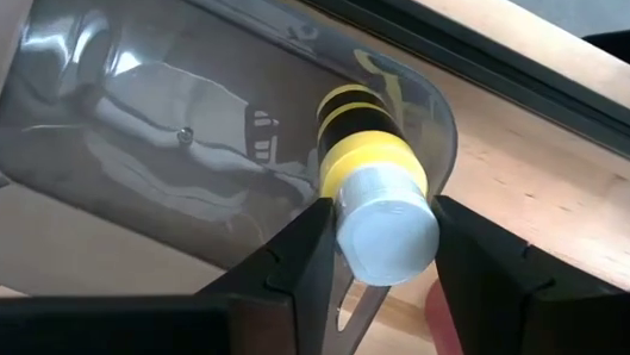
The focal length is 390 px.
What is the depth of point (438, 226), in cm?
9.4
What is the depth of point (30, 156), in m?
0.192
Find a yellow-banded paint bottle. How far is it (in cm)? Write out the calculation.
Position in the image: (372, 169)
Opposite edges: (332, 198), (422, 166)
Size in the image = √((422 - 332)² + (198 - 166)²) = 96 px
Actual size ≈ 2.8 cm
Distance from the camera = focal length · actual size / size in the image = 390 · 2.8 / 96 = 11.4 cm
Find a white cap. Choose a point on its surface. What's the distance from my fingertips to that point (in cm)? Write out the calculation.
Where the fingertips would meet: pixel (389, 210), depth ≈ 10.9 cm
White cap: pixel (387, 229), depth ≈ 8.9 cm
Ahead = object depth - fingertip depth = 8.9 - 10.9 = -2.0 cm
Right of the fingertips ≈ -0.2 cm
Down from the fingertips ≈ 0.1 cm
Total distance = √(ahead² + right² + down²) = √((-2.0)² + (-0.2)² + 0.1²) = 2.0 cm
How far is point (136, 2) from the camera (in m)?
0.181
